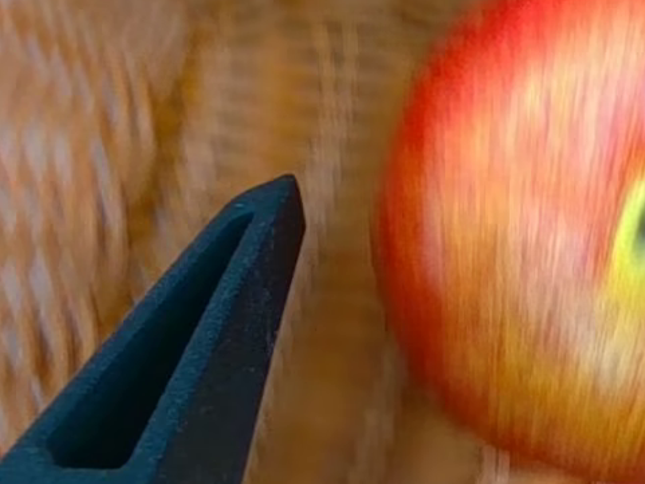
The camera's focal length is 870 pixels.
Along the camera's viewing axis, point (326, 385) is 17.4 centimeters out.
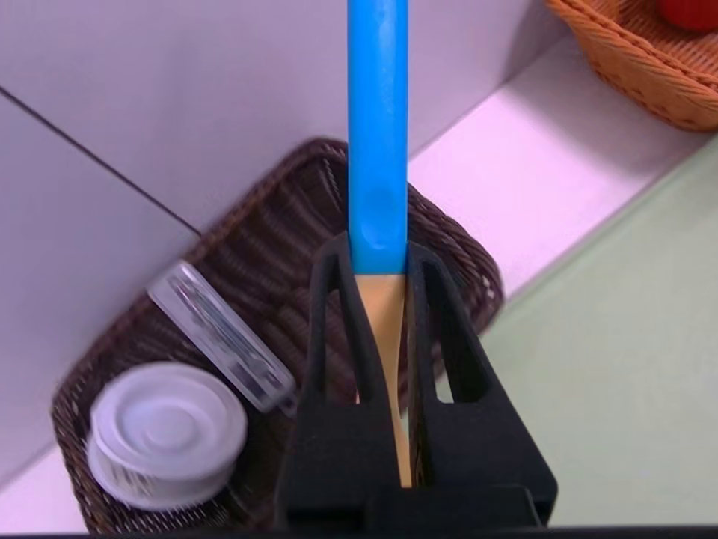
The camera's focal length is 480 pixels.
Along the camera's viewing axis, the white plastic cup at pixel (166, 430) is 35.2 centimeters out.
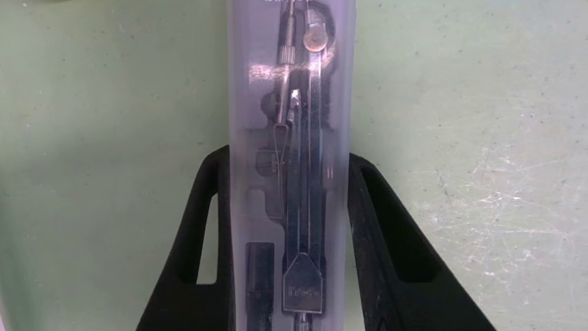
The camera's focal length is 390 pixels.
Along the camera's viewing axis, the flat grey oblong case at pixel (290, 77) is 14.0 centimeters out.
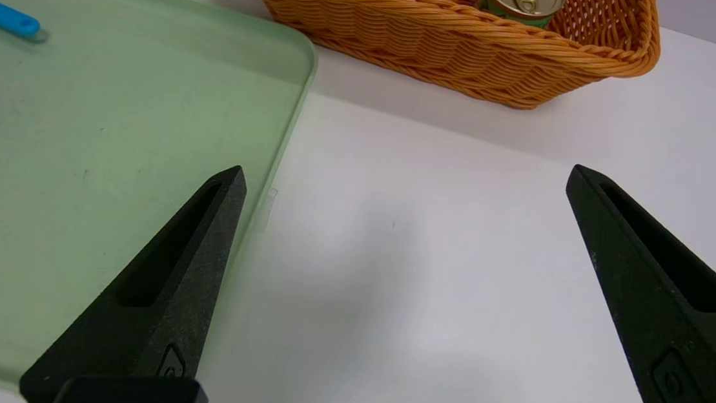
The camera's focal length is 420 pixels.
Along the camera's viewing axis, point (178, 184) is 26.1 centimeters out.
